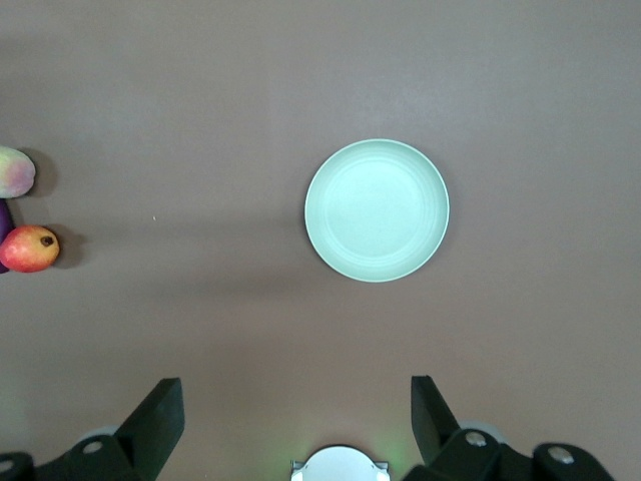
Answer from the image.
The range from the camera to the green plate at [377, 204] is 24 inches.
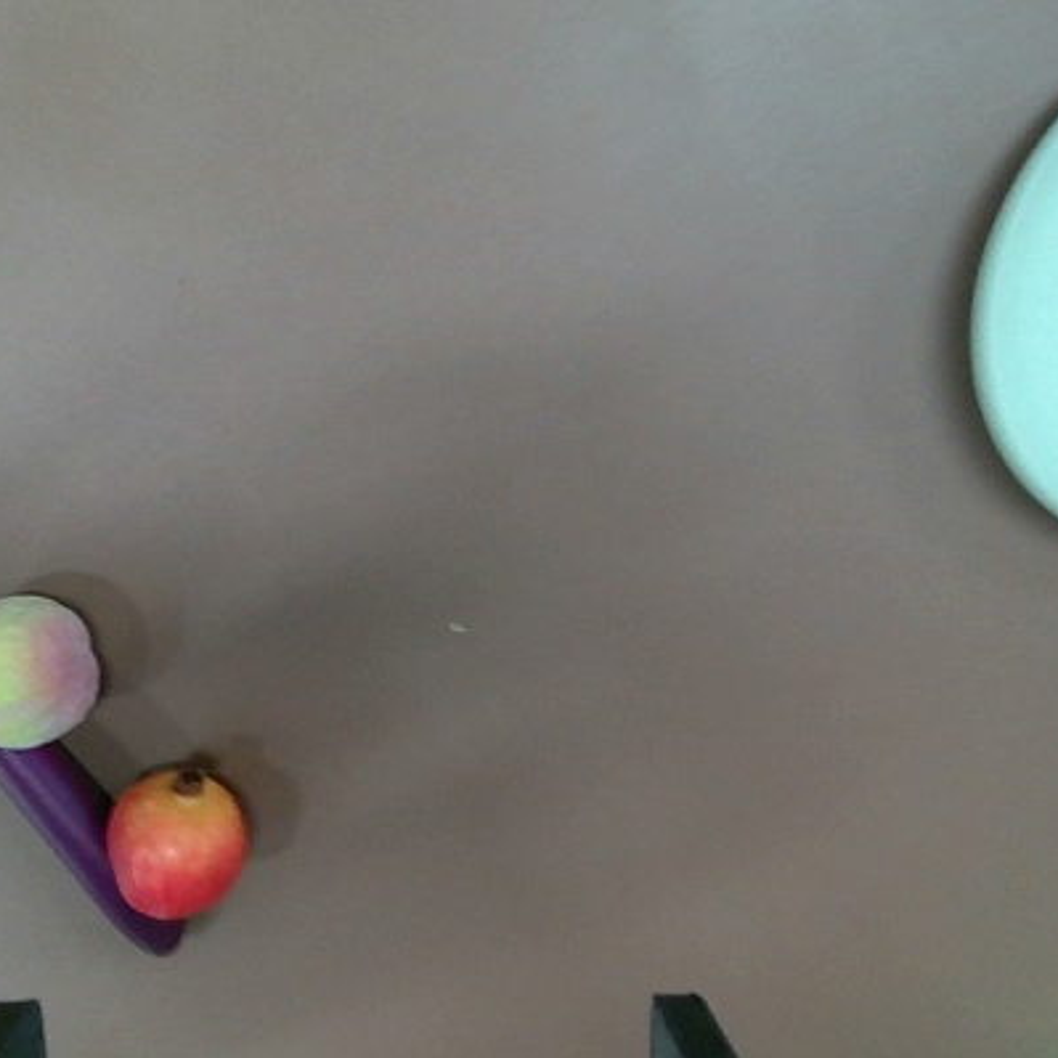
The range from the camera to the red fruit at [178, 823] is 21 inches.
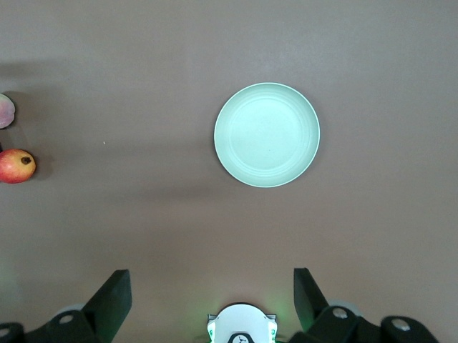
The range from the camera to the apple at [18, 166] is 23 inches.
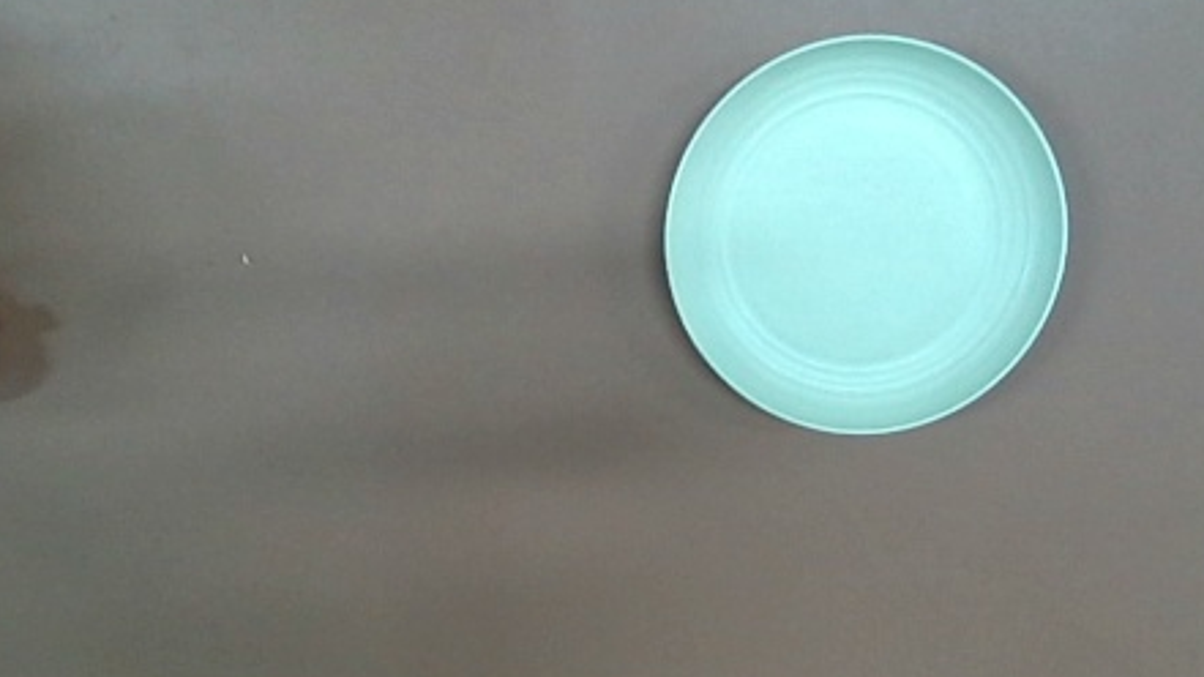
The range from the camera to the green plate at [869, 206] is 24 inches.
